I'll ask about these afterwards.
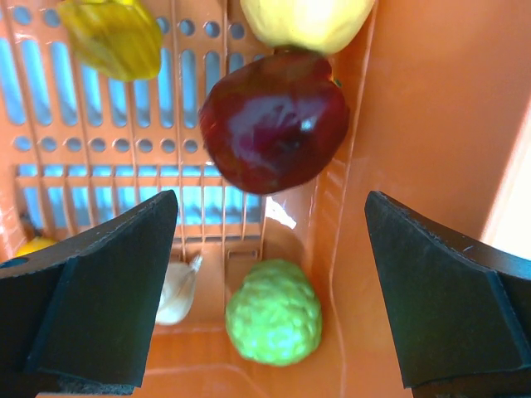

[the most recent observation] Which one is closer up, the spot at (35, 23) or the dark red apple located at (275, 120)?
the dark red apple located at (275, 120)
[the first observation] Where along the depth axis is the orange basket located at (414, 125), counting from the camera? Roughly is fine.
roughly 16 cm
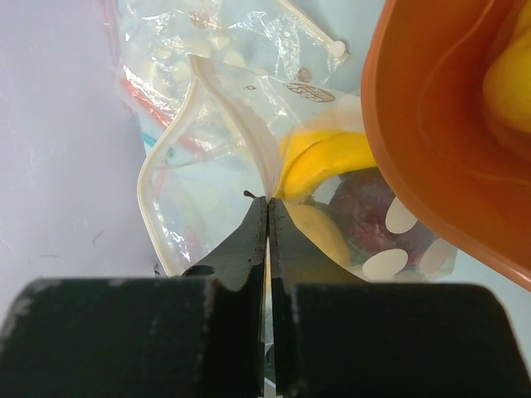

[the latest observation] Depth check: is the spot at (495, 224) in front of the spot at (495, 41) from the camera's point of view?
yep
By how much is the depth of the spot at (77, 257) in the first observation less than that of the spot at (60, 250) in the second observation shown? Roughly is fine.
59 cm
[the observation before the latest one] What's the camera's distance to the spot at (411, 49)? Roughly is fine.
roughly 16 cm
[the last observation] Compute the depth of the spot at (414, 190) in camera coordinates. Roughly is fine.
roughly 17 cm
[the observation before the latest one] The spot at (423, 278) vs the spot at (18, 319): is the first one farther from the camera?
yep
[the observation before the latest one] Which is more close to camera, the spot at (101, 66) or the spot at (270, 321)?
the spot at (101, 66)
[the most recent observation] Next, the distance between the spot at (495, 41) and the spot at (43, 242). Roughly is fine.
roughly 76 cm
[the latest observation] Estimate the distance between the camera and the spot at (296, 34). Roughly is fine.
roughly 39 cm
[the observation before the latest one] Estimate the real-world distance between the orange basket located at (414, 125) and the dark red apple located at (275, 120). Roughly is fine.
roughly 7 cm
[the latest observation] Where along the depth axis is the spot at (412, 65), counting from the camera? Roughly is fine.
roughly 18 cm
